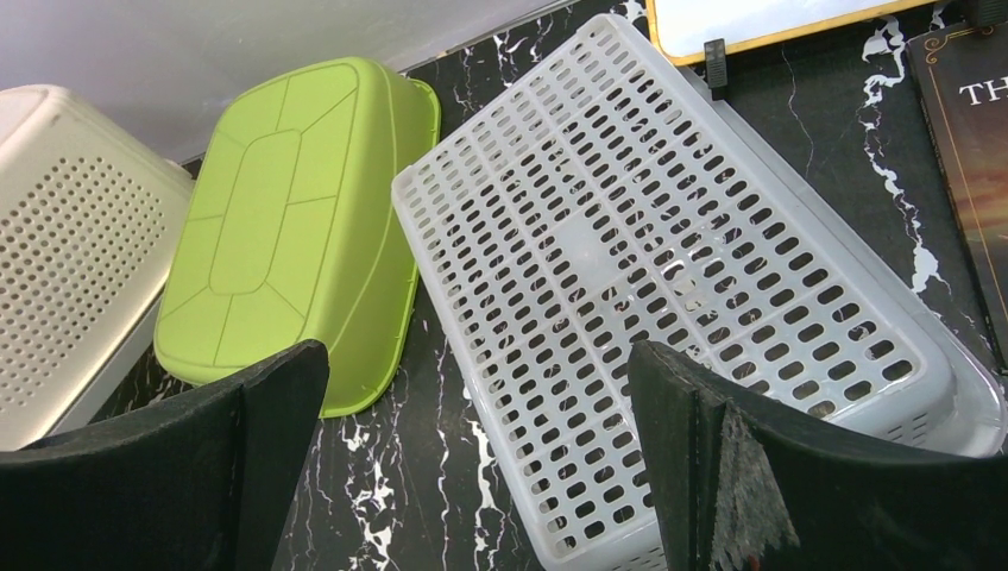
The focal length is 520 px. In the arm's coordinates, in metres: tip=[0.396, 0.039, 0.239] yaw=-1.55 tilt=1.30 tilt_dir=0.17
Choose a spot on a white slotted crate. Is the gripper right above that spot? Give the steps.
White slotted crate: at (606, 228)
Spot straight below the gripper: (605, 407)
Offset right in the image ≈ 0.010 m
Offset up in the image ≈ 0.094 m
Image right, in the arm's axes = (cos(yaw), sin(yaw)) = (cos(-1.55), sin(-1.55)) = (0.021, -1.000)
Image up, in the arm's axes = (-sin(yaw), cos(yaw)) = (1.000, 0.021)
Move = offset right × image right + offset up × image up = 0.010 × (0.021, -1.000) + 0.094 × (1.000, 0.021) = (0.094, -0.008) m
Target = tip + move = (0.396, 0.039) + (0.094, -0.008) = (0.490, 0.031) m
Distance to move = √(0.094² + (-0.008)²) = 0.094 m
Lined up (within 0.02 m)? 0.094 ≥ 0.02, so no
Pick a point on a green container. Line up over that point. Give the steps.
Green container: at (291, 267)
Spot straight below the gripper: (605, 407)
Offset right in the image ≈ -0.260 m
Offset up in the image ≈ 0.140 m
Image right, in the arm's axes = (cos(yaw), sin(yaw)) = (cos(-1.55), sin(-1.55)) = (0.021, -1.000)
Image up, in the arm's axes = (-sin(yaw), cos(yaw)) = (1.000, 0.021)
Move = offset right × image right + offset up × image up = -0.260 × (0.021, -1.000) + 0.140 × (1.000, 0.021) = (0.135, 0.263) m
Target = tip + move = (0.396, 0.039) + (0.135, 0.263) = (0.531, 0.302) m
Distance to move = √(0.135² + 0.263²) = 0.296 m
Lined up already (within 0.02 m)? 0.296 ≥ 0.02, so no
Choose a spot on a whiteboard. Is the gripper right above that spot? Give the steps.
Whiteboard: at (754, 23)
Spot straight below the gripper: (605, 407)
Offset right in the image ≈ 0.109 m
Offset up in the image ≈ 0.254 m
Image right, in the arm's axes = (cos(yaw), sin(yaw)) = (cos(-1.55), sin(-1.55)) = (0.021, -1.000)
Image up, in the arm's axes = (-sin(yaw), cos(yaw)) = (1.000, 0.021)
Move = offset right × image right + offset up × image up = 0.109 × (0.021, -1.000) + 0.254 × (1.000, 0.021) = (0.256, -0.104) m
Target = tip + move = (0.396, 0.039) + (0.256, -0.104) = (0.652, -0.065) m
Distance to move = √(0.256² + (-0.104)²) = 0.276 m
Lined up (within 0.02 m)? 0.276 ≥ 0.02, so no
